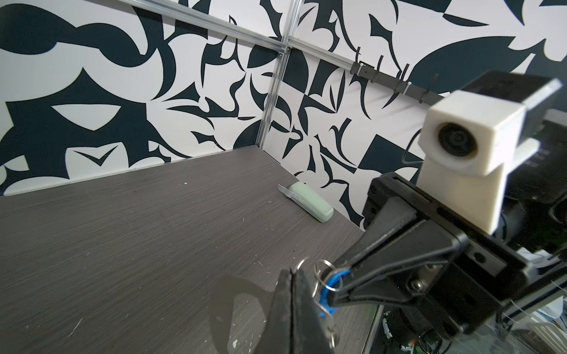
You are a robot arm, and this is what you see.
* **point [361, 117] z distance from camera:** 70.3 centimeters
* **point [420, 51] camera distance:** 56.5 centimeters
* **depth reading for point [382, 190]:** 16.2 centimeters
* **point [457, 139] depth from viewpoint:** 10.1 centimeters
